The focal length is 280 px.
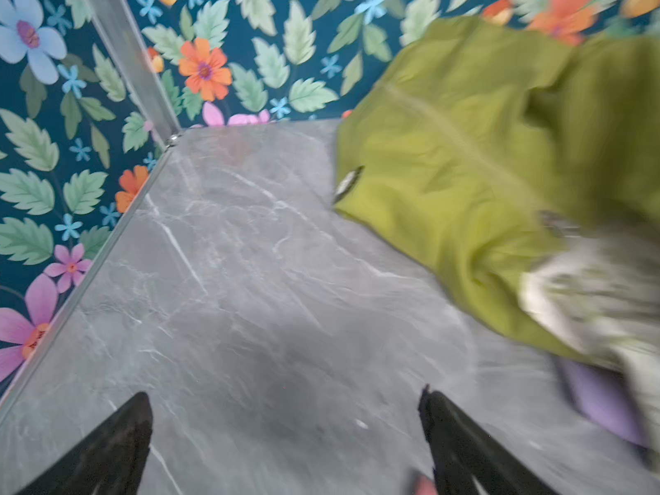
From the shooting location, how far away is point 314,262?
0.284 m

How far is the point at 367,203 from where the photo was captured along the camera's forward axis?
28.3cm

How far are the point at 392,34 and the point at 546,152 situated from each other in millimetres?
277

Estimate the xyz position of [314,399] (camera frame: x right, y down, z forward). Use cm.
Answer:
(-1.3, 10.8, 20.9)

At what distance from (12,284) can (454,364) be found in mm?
451

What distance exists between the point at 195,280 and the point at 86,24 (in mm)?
387

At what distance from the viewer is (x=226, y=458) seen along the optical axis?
18.6 cm

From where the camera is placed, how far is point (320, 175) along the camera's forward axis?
367mm

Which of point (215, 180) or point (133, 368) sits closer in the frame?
point (133, 368)

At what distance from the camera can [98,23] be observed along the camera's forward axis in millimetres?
357

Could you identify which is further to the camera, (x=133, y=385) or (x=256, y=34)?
(x=256, y=34)

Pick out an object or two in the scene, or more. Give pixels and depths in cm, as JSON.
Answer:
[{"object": "worktop", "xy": [210, 257], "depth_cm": 29.2}]

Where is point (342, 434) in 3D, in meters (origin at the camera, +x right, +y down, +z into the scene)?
(0.008, 0.124, 0.197)

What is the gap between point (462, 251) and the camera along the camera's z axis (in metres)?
0.241

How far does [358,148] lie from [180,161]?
0.925 feet

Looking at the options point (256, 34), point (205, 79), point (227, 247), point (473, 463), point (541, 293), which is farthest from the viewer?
point (205, 79)

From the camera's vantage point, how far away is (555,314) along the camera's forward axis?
0.206 m

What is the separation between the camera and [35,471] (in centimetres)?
17.8
